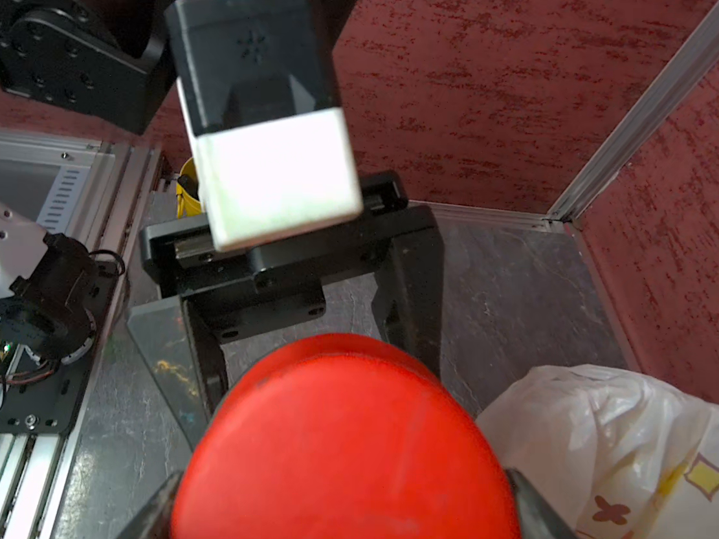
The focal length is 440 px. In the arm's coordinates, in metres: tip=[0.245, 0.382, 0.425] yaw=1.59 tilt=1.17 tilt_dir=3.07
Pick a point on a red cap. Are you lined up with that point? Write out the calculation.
Red cap: pixel (345, 529)
Spot straight below the gripper: (338, 502)
Offset right in the picture ≈ -0.004 m
Offset up in the picture ≈ -0.009 m
Picture right, in the arm's axes = (cos(yaw), sin(yaw)) = (cos(1.59), sin(1.59)) = (-0.019, 1.000)
Picture up, in the arm's axes = (-sin(yaw), cos(yaw)) = (-1.000, -0.019)
Move = offset right × picture right + offset up × picture up = -0.004 × (-0.019, 1.000) + (-0.009) × (-1.000, -0.019) = (0.009, -0.004) m
Target = tip + move = (0.245, 0.382) + (0.009, -0.004) = (0.254, 0.378) m
Distance to move = √(0.009² + (-0.004)²) = 0.010 m
Lined up (within 0.02 m)? 0.010 < 0.02, so yes
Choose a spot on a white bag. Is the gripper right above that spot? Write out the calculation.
White bag: pixel (703, 513)
Spot straight below the gripper: (338, 502)
Offset right in the picture ≈ 0.246 m
Offset up in the picture ≈ 0.032 m (as if seen from straight overhead; perspective puts the point's pixel below the landing spot)
Picture right, in the arm's axes = (cos(yaw), sin(yaw)) = (cos(1.59), sin(1.59)) = (-0.019, 1.000)
Picture up, in the arm's axes = (-sin(yaw), cos(yaw)) = (-1.000, -0.019)
Move = offset right × picture right + offset up × picture up = 0.246 × (-0.019, 1.000) + 0.032 × (-1.000, -0.019) = (-0.037, 0.245) m
Target = tip + move = (0.245, 0.382) + (-0.037, 0.245) = (0.208, 0.627) m
Distance to move = √((-0.037)² + 0.245²) = 0.248 m
Lined up (within 0.02 m)? 0.248 ≥ 0.02, so no
